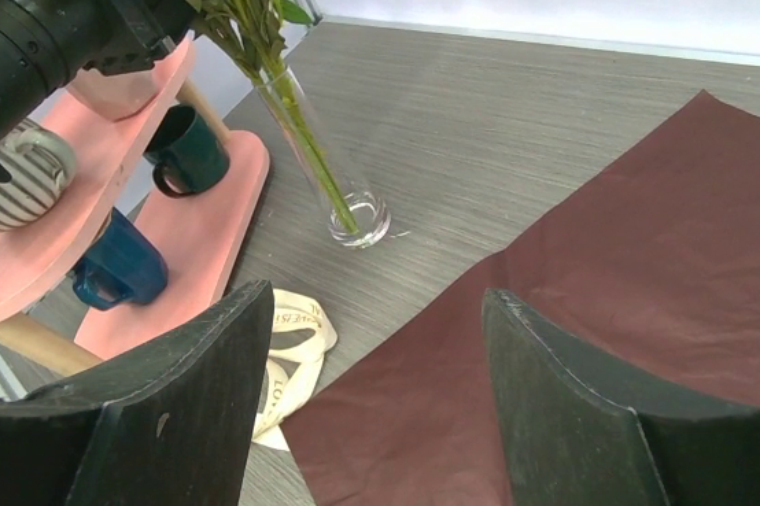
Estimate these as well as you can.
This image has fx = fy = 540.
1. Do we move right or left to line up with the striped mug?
Left, that's it.
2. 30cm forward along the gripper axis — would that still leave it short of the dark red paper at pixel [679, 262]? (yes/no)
No
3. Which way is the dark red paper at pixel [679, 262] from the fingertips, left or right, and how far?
24.7cm to the right, roughly.
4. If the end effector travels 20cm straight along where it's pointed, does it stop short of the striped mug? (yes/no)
Yes
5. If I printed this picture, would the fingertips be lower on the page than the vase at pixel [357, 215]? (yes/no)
Yes.
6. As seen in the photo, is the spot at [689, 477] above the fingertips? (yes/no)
No.
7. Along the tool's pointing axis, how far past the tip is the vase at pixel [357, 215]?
Approximately 30.3cm.
